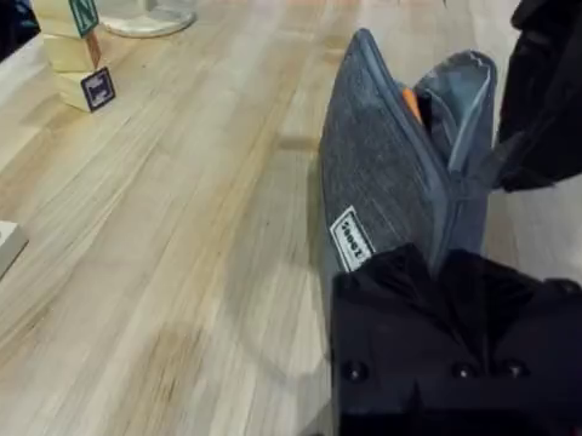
Which of the surface at column 110, row 161 and the surface at column 421, row 53 is the camera farther from?
surface at column 421, row 53
Can you measure the surface at column 406, row 211 to the surface at column 466, row 26, in cm? Number only.
42.3
Depth check: which is nearer the camera, the surface at column 195, row 187 or the surface at column 420, row 45?
surface at column 195, row 187
Can you estimate how far the surface at column 110, row 161 is from the surface at column 421, row 53, in cm? Number only.
33.4
please estimate depth for the surface at column 406, row 211
Answer in cm. Number only.
20.5
